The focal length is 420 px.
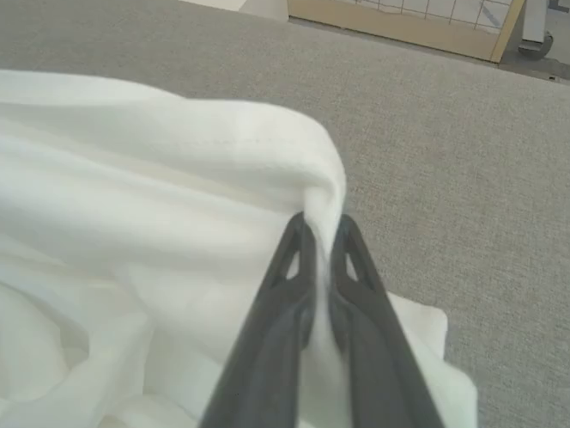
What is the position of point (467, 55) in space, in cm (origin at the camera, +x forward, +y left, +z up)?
(78.4, -35.6, 30.8)

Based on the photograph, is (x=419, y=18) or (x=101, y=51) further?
(x=419, y=18)

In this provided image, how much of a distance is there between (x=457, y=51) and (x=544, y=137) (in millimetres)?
589

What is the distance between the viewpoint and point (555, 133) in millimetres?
286

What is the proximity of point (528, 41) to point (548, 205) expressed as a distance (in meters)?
0.64

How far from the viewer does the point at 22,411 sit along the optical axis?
18.1 centimetres

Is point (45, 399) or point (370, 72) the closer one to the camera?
point (45, 399)

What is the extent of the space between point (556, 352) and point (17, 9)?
0.54 meters

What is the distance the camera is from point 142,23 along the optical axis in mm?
388

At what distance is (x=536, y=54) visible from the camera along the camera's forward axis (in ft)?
2.45

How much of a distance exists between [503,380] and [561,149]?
0.17 m

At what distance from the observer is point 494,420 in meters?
0.20

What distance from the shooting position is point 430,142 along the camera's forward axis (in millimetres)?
287

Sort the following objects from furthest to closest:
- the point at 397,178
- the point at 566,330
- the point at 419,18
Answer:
the point at 419,18 > the point at 397,178 > the point at 566,330

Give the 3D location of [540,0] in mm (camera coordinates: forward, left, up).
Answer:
(762, -497, 415)

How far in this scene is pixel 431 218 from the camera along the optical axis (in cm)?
25.7

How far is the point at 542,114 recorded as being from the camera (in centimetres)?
29.8

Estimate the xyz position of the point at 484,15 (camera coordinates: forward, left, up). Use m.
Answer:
(0.709, -0.356, 0.353)

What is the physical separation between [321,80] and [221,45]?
0.10 meters

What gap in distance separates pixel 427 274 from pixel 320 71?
184 mm

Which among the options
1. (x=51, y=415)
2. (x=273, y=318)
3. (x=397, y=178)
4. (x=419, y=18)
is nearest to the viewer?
(x=273, y=318)

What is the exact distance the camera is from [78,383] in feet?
0.59

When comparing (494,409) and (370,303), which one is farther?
(494,409)
